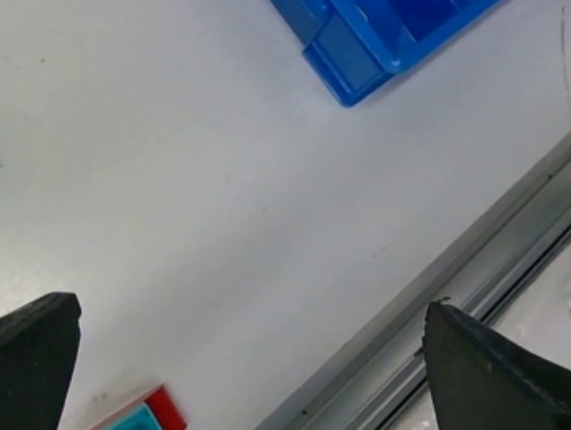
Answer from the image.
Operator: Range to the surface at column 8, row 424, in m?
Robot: Roughly 0.110 metres.
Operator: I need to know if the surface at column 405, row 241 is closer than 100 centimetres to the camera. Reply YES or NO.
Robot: YES.
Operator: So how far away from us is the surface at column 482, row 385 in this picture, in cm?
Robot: Roughly 10.7 centimetres.
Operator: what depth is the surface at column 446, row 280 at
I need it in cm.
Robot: Roughly 50.2 centimetres.
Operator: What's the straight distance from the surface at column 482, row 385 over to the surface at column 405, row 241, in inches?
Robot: Roughly 15.0 inches.
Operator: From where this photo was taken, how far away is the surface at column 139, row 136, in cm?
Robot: Roughly 43.4 centimetres.
